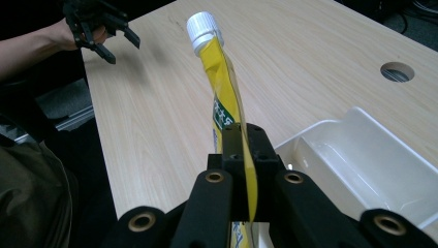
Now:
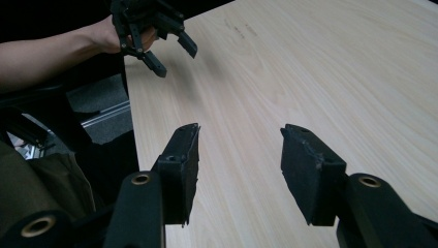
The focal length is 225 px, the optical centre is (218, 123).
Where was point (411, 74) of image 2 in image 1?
[301, 47]
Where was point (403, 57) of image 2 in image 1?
[297, 35]
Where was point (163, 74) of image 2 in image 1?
[113, 61]
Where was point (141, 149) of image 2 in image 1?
[101, 123]
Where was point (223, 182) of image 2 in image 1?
[165, 137]
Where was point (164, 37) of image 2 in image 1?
[114, 34]
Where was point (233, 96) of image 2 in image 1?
[174, 76]
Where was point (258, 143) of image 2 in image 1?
[192, 106]
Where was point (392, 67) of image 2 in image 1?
[289, 43]
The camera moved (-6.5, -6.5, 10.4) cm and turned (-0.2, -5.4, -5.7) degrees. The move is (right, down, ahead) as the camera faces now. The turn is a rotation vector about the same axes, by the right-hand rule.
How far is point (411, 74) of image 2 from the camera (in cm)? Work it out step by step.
In image 1: (301, 47)
Lens distortion: small
Corrected for the turn = (301, 47) rotated by (0.2, 5.4, 5.7) degrees = (334, 53)
Shift in x = 334 - 411 = -77 px
Pixels from centre = 334 - 218 = 116 px
Depth = (focal length * move right - pixels from centre * move ahead) / shift = (225 * (-6.5) - 116 * 10.4) / (-77) = (-1462.5 - 1206.4) / (-77) = -2668.9 / (-77) = 34.7 cm
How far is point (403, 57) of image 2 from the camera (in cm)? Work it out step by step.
In image 1: (297, 35)
Lens distortion: small
Corrected for the turn = (297, 35) rotated by (0.2, 5.4, 5.7) degrees = (331, 40)
Shift in x = 331 - 403 = -72 px
Pixels from centre = 331 - 218 = 113 px
Depth = (focal length * move right - pixels from centre * move ahead) / shift = (225 * (-6.5) - 113 * 10.4) / (-72) = (-1462.5 - 1175.2) / (-72) = -2637.7 / (-72) = 36.6 cm
